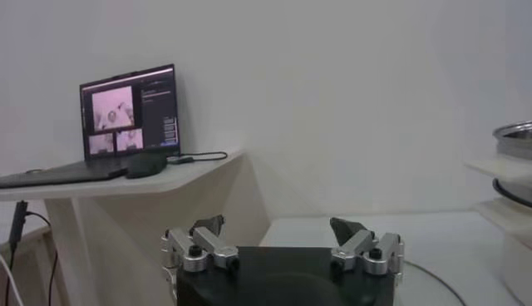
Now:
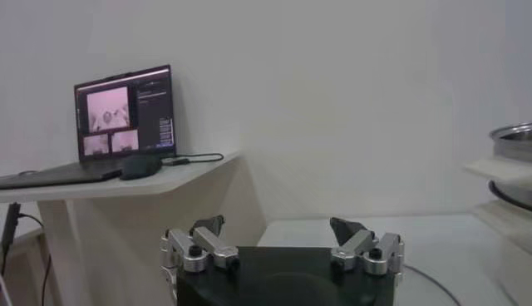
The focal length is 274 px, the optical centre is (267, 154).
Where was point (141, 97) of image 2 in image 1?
[146, 96]
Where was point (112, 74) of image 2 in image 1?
[117, 73]
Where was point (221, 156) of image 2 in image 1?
[225, 155]
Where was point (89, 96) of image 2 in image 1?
[94, 95]
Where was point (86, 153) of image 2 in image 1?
[92, 152]
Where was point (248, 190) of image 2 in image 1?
[251, 189]
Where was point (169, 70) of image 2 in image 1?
[173, 69]
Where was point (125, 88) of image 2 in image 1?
[129, 87]
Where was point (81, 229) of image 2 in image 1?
[86, 227]
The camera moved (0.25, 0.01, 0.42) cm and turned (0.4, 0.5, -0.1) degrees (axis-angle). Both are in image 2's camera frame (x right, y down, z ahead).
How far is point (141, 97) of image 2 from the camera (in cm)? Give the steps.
Same point in image 1: (146, 96)
Lens distortion: small
With the camera's turn undone = (146, 96) rotated by (-0.4, -0.5, 0.1) degrees = (143, 98)
Parallax in x = 143 − 141 = 2 px, too small to triangulate
Depth by eye ≈ 77.3 cm
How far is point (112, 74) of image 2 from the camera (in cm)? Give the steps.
Same point in image 1: (117, 73)
Lens distortion: small
With the camera's turn undone = (117, 73) rotated by (-0.4, -0.5, 0.1) degrees = (114, 74)
Parallax in x = 114 − 112 = 2 px, too small to triangulate
Depth by eye ≈ 82.5 cm
